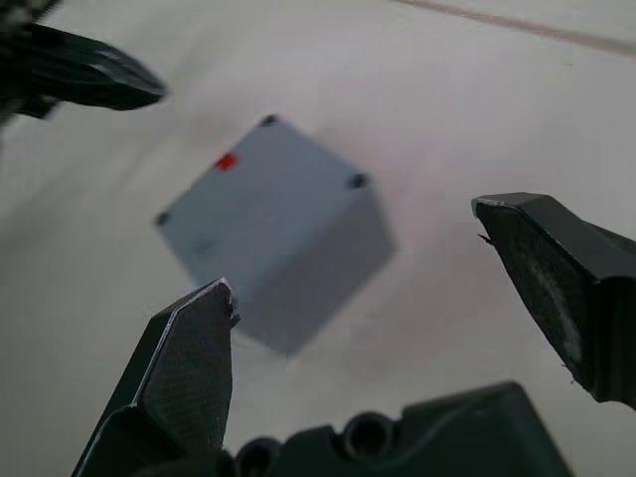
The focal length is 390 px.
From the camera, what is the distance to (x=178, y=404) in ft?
0.232

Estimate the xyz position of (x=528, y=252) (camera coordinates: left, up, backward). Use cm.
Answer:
(-4.2, -0.3, -7.9)

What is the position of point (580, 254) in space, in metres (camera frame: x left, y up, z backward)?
(-0.043, -0.003, -0.065)

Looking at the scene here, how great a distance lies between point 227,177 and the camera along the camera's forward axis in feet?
0.510

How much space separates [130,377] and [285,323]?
0.088m

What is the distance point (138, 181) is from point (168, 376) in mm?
202

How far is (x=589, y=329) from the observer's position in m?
0.065

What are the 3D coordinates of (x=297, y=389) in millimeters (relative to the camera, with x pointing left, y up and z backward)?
(9, -61, -157)

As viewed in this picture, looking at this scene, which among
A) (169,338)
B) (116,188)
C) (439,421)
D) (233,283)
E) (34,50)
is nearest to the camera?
(439,421)

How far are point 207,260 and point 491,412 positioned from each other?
10.9 cm

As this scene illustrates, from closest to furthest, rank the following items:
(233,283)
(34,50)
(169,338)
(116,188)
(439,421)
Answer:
(439,421)
(169,338)
(233,283)
(34,50)
(116,188)

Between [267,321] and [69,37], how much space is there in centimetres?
16.5

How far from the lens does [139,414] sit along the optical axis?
0.063 meters

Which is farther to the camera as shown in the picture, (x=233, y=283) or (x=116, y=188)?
(x=116, y=188)

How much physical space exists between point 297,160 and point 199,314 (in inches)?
3.23

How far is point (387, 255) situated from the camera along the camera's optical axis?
0.180 meters

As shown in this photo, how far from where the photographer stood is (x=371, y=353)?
161 mm

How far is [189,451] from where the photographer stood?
0.067 metres

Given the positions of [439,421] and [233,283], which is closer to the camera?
[439,421]

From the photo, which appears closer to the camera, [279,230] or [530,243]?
[530,243]

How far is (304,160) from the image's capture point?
153 millimetres

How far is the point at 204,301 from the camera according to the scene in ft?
0.312

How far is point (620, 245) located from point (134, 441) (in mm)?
87
